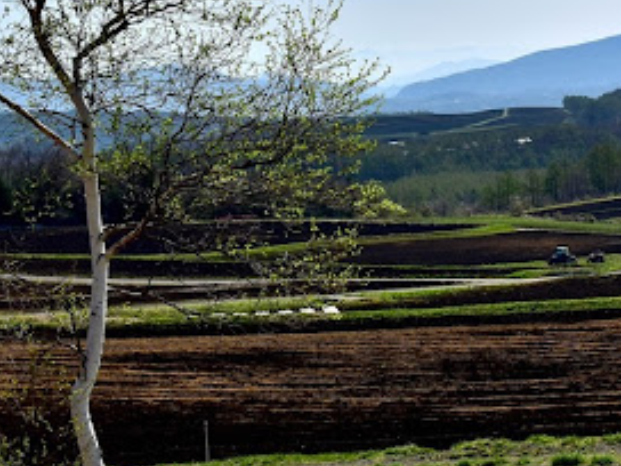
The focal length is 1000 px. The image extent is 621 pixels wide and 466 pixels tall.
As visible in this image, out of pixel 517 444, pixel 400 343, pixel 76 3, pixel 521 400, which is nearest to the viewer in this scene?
pixel 76 3

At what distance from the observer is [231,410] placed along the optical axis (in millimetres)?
41199

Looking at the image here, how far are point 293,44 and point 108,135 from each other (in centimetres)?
298

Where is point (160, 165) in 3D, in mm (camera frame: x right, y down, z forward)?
(-2115, -1012, 15422)

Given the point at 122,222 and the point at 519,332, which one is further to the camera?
the point at 519,332

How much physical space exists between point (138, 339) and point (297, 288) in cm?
4268

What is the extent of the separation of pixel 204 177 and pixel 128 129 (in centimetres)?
128

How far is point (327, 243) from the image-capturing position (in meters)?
15.7

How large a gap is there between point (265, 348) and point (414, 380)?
407 inches

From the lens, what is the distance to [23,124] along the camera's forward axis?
51.5 feet

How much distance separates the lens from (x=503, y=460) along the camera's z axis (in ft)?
98.7

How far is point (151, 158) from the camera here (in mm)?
15465

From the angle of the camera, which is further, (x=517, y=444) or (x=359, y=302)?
(x=359, y=302)

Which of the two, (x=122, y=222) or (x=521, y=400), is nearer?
(x=122, y=222)

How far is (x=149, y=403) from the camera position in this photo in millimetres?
42851

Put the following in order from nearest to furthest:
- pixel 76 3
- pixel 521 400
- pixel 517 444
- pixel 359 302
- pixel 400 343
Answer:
pixel 76 3 < pixel 517 444 < pixel 521 400 < pixel 400 343 < pixel 359 302

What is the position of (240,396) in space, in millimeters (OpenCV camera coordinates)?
(-2607, 6583, 43155)

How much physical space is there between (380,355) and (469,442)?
46.9ft

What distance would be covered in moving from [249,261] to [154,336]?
4479 centimetres

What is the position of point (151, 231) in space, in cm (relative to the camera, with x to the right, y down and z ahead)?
(-228, -5, 1584)

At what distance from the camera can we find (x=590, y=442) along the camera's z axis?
31520 millimetres

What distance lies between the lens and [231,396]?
4327 centimetres

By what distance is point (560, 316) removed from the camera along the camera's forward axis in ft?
189
